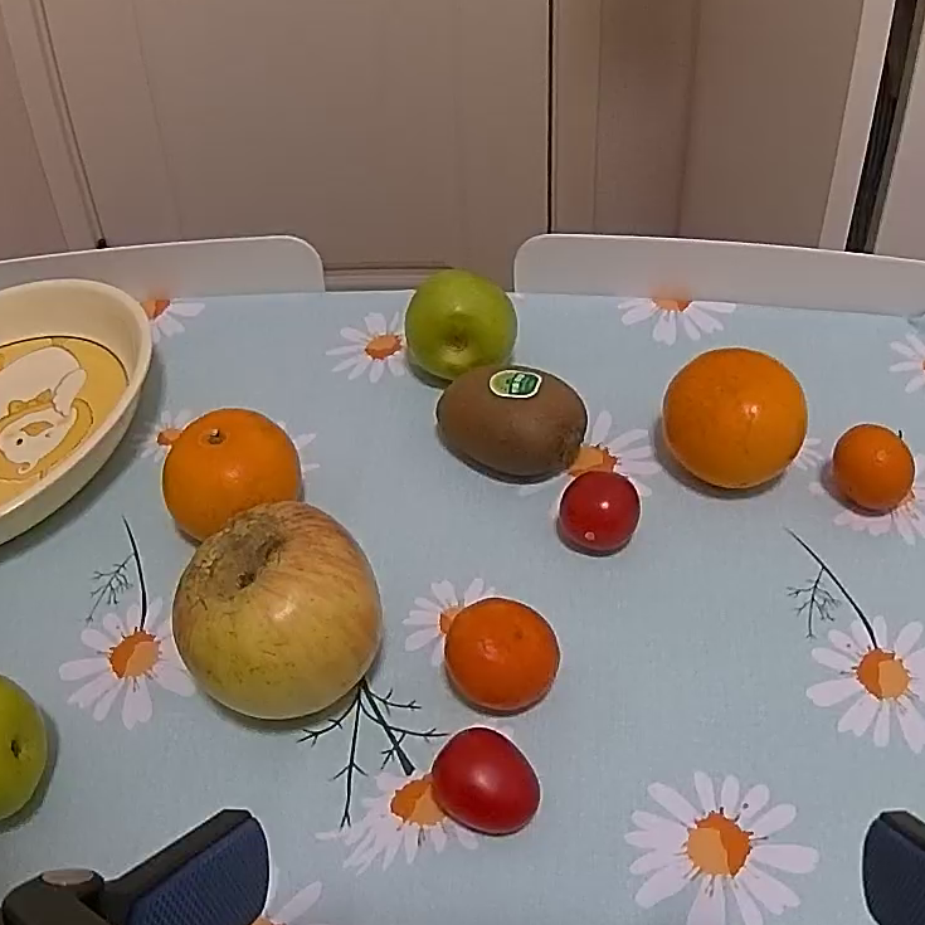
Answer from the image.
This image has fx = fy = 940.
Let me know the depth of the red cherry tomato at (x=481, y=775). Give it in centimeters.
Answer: Roughly 28.9 cm.
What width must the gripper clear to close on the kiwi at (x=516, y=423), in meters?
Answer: Roughly 0.063 m.
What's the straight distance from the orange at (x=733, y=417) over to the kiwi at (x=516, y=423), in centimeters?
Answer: Roughly 8.7 cm.
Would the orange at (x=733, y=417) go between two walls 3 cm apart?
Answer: No.
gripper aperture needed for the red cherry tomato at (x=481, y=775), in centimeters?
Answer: Roughly 3.5 cm.
